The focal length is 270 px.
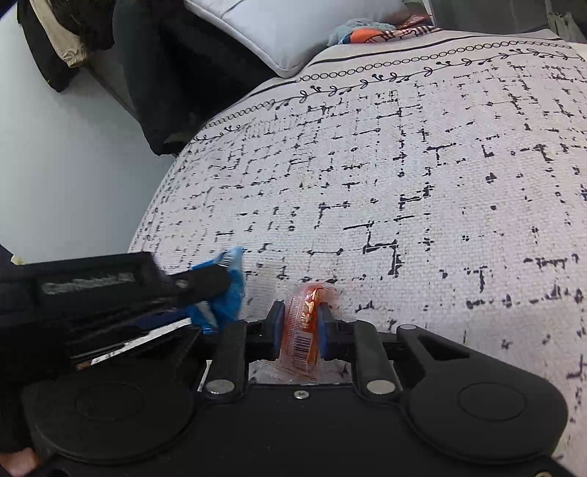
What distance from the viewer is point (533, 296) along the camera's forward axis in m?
0.094

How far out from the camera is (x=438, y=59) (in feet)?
0.730

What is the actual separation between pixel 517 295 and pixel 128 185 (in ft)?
4.855

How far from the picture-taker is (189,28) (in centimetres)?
31.7

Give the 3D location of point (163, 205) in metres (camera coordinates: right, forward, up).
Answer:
(-0.203, 0.366, 0.054)

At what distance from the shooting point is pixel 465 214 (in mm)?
139

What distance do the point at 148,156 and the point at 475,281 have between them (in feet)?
5.031

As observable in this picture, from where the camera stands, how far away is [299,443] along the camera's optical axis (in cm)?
4.1

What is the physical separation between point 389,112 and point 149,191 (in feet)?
4.519

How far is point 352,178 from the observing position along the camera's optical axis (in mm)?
210

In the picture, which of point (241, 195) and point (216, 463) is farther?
point (241, 195)

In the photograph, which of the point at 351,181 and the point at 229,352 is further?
the point at 351,181

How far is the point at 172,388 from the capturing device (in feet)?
0.170

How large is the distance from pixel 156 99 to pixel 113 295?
448 millimetres

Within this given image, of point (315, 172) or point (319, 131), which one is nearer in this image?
point (315, 172)

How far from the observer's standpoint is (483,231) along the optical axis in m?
0.127

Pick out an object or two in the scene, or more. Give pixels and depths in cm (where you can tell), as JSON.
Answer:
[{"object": "orange snack packet", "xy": [306, 326], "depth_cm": 13.3}, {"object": "blue packet", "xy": [229, 293]}]

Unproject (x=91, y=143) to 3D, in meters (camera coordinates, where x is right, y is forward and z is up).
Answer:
(-1.015, 0.970, 0.474)
